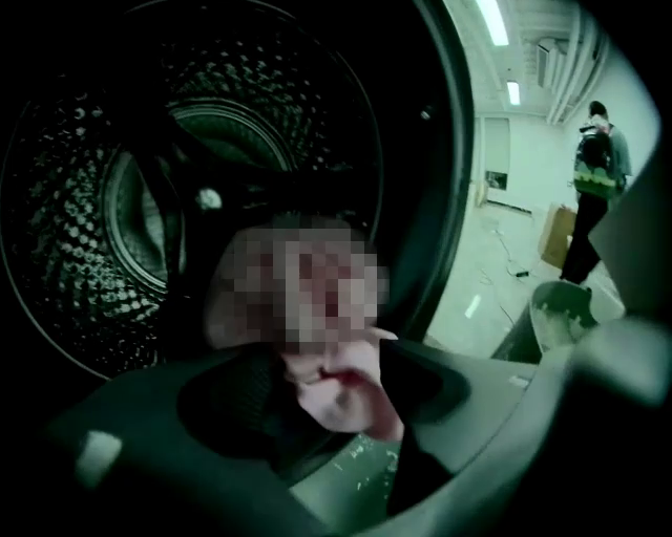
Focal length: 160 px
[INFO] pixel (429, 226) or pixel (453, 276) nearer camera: pixel (429, 226)
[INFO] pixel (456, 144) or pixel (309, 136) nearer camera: pixel (456, 144)
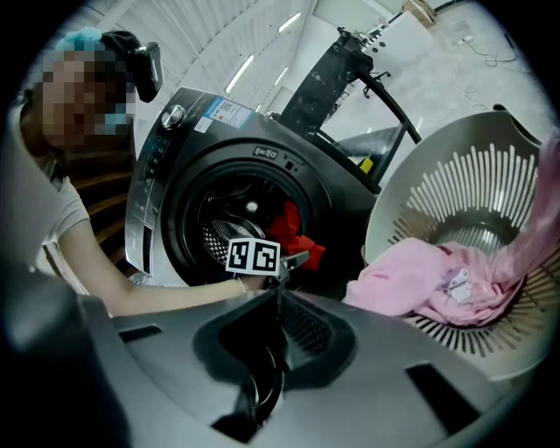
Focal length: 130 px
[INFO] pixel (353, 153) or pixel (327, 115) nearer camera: pixel (327, 115)
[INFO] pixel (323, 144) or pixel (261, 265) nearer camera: pixel (261, 265)
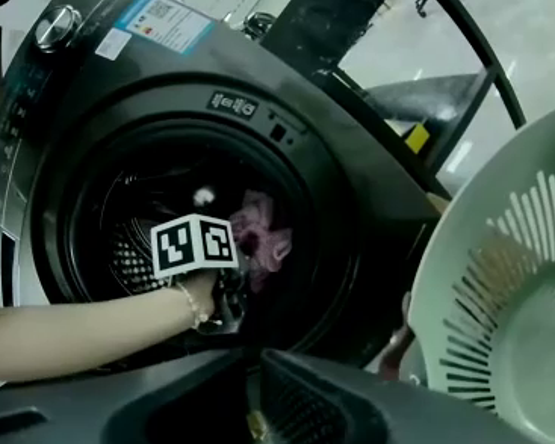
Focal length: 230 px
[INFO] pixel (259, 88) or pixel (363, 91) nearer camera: pixel (259, 88)
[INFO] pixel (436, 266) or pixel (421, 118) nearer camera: pixel (436, 266)
